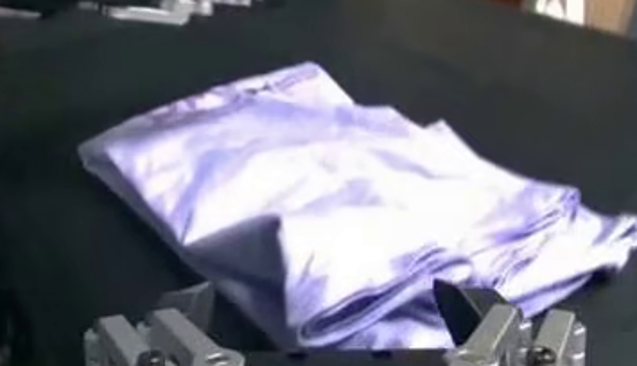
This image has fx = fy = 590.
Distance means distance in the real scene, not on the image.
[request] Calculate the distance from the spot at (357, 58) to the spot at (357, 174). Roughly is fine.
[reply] 28 cm
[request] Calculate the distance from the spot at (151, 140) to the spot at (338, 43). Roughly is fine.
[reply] 31 cm
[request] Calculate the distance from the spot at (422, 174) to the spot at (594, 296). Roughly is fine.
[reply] 11 cm
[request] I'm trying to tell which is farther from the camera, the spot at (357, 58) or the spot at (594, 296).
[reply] The spot at (357, 58)
